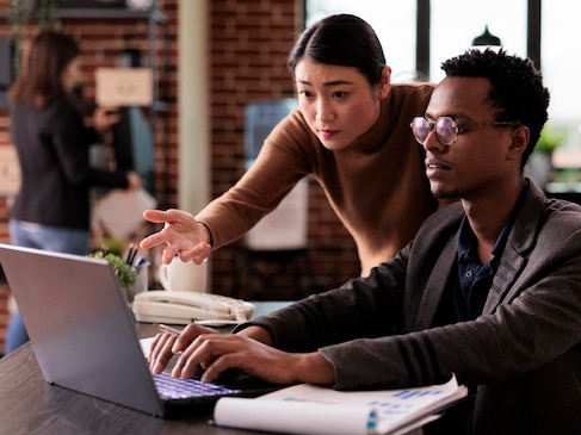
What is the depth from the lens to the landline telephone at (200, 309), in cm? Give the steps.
Edge pixels: (132, 305), (253, 310)
Real size parallel to the image plane ≈ 26.1 cm
Apparent size = √((253 - 132)² + (310 - 305)²) = 121 px
Focal length ≈ 1030 px
Depth = focal length · real size / apparent size = 1030 · 26.1 / 121 = 222.2 cm
